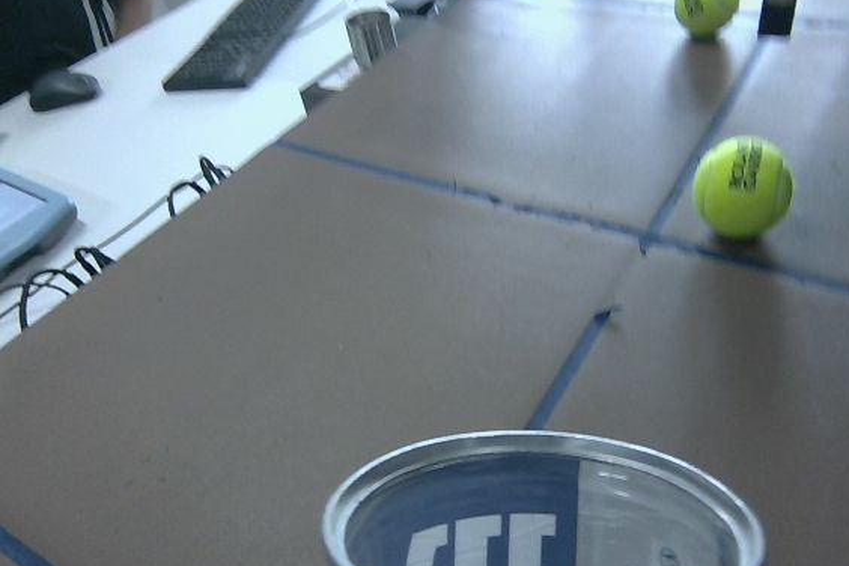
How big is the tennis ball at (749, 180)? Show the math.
True size ≈ 6.7 cm
Endpoints: (702, 216), (782, 156)
Apparent size = √((782 - 702)² + (216 - 156)²) = 100 px
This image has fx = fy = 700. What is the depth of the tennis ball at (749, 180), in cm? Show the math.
Distance from the camera = focal length × true size / apparent size = 700 × 6.7 / 100 = 46.9 cm
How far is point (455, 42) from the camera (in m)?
0.839
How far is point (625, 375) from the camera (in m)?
0.439
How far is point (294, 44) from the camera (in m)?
1.161
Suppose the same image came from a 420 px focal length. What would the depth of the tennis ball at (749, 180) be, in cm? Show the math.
Distance from the camera = focal length × true size / apparent size = 420 × 6.7 / 100 = 28.1 cm
